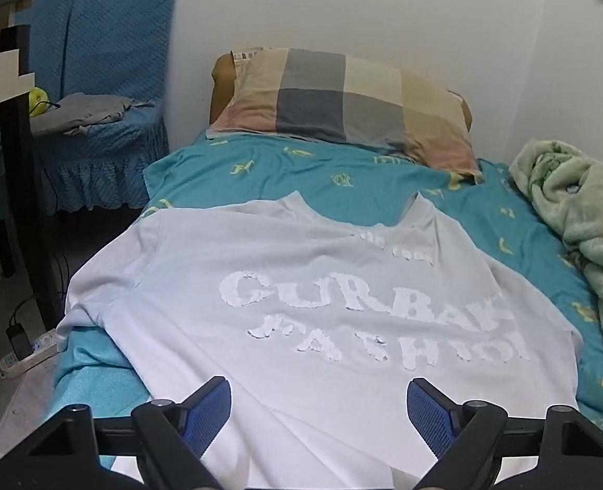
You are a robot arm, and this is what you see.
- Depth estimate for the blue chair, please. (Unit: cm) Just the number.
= 111.0
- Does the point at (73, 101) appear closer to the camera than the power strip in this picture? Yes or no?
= No.
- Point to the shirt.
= (306, 304)
